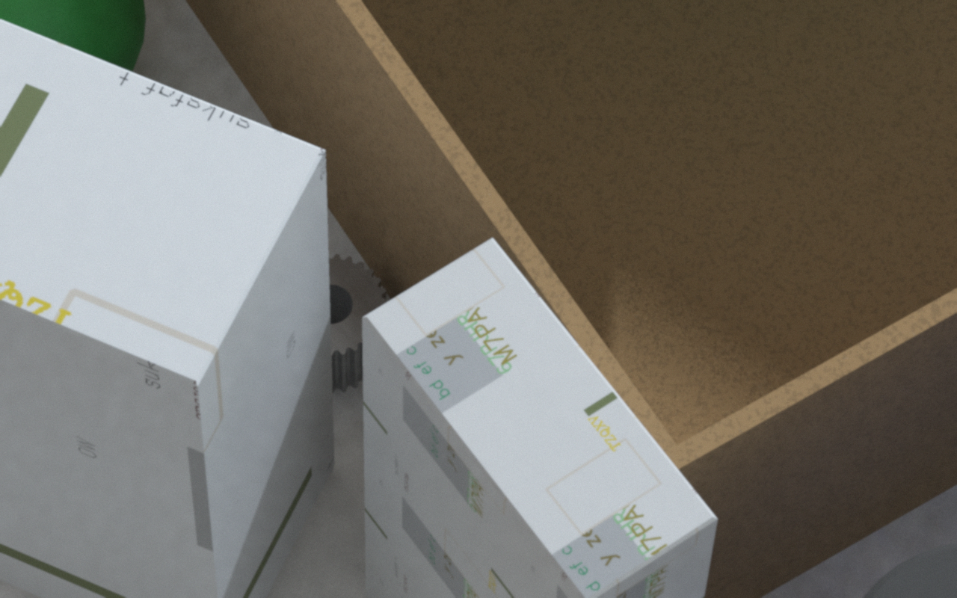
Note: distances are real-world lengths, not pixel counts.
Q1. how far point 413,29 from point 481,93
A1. 0.029 m

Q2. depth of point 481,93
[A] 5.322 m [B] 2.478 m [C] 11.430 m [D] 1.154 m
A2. [D] 1.154 m

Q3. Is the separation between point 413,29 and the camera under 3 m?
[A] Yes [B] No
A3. [A] Yes

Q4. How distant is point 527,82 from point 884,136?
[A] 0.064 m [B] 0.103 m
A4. [B] 0.103 m

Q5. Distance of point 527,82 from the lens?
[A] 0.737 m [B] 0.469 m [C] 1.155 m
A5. [C] 1.155 m

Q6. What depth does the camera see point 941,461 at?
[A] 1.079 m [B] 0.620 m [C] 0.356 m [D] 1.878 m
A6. [A] 1.079 m

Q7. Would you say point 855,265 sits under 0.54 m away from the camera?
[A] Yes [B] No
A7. [B] No

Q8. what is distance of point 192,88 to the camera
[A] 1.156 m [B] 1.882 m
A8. [A] 1.156 m

